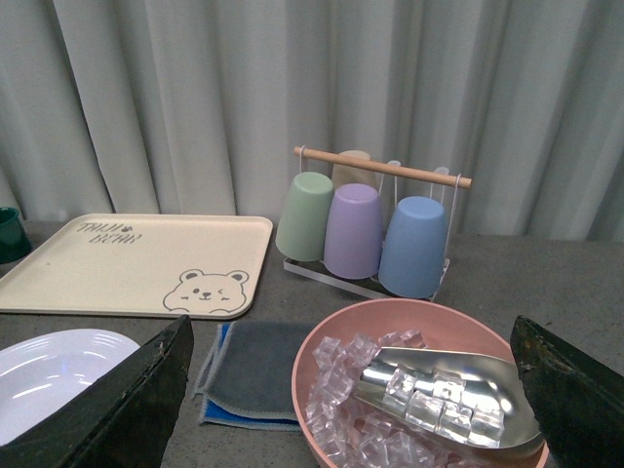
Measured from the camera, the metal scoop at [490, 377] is 30.9 centimetres away.
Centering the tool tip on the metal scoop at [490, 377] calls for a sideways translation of 13.5 centimetres right.
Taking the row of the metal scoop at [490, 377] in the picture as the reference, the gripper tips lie above it.
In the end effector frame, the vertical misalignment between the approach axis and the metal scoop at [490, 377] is 18.2 centimetres down.
